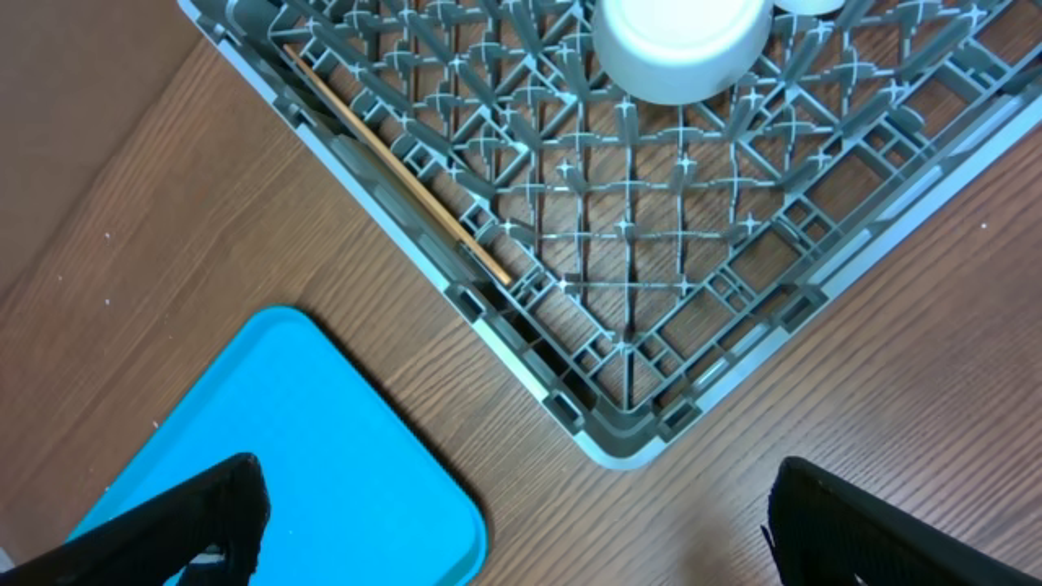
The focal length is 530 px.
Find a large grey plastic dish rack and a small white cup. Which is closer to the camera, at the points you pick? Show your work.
Large grey plastic dish rack: at (870, 131), depth: about 35.7 cm
Small white cup: at (678, 48), depth: about 31.5 cm
Comparison: 31.5 < 35.7
Closer to the camera: small white cup
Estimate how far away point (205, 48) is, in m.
0.510
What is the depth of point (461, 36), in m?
0.442
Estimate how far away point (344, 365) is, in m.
0.472
